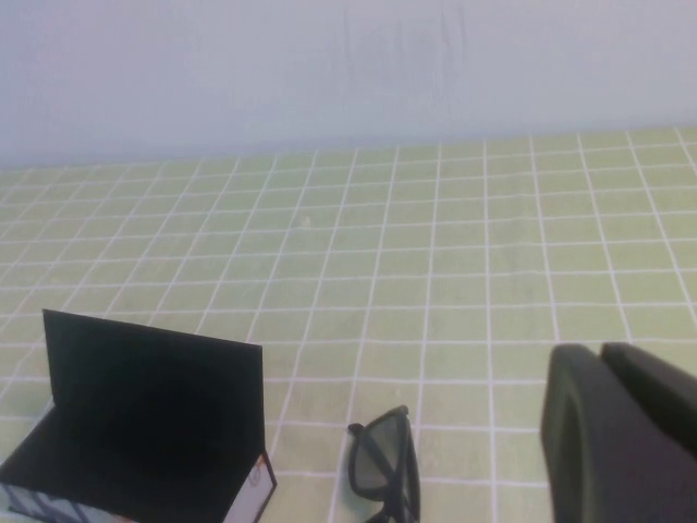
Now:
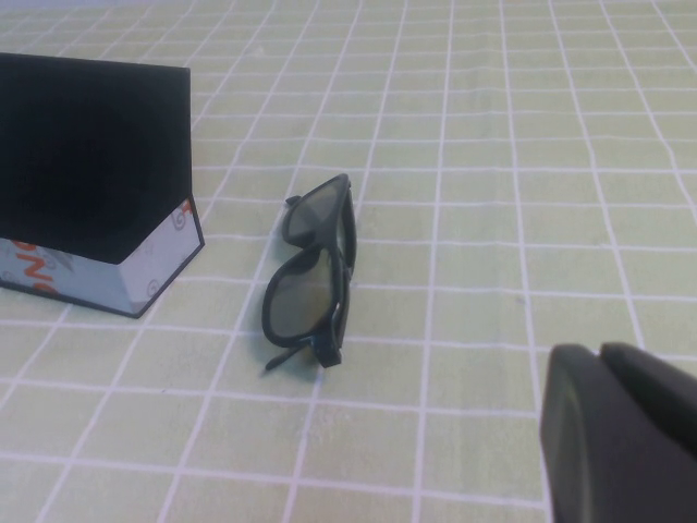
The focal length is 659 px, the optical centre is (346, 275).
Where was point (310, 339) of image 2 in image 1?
out of view
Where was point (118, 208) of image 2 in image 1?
[200, 471]
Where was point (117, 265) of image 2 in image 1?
out of view
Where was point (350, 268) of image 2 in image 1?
[416, 520]
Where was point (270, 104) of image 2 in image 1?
[322, 294]
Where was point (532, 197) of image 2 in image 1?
hidden
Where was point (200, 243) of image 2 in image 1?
[273, 484]
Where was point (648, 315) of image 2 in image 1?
out of view
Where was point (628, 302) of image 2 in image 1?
out of view
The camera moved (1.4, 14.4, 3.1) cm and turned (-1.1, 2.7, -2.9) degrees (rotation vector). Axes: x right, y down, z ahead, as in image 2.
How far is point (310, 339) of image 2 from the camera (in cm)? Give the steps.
In image 1: out of view, so can't triangulate
Depth by eye: about 31.0 cm
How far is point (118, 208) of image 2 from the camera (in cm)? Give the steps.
In image 1: (200, 471)
Lens distortion: small
With the camera's turn undone = (200, 471) rotated by (1.1, -2.7, 2.9) degrees = (158, 451)
Parallax in y = 451 - 208 = 243 px
Pixels from centre = 451 - 275 = 176 px
Depth = (focal length * move down - pixels from centre * move ahead) / parallax = (659 * 14.4 - 176 * 3.1) / 243 = (9489.6 - 545.6) / 243 = 8944 / 243 = 36.8 cm
